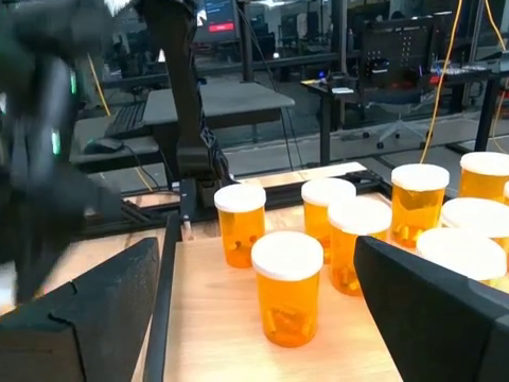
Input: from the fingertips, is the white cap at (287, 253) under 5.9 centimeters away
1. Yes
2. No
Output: 2. No
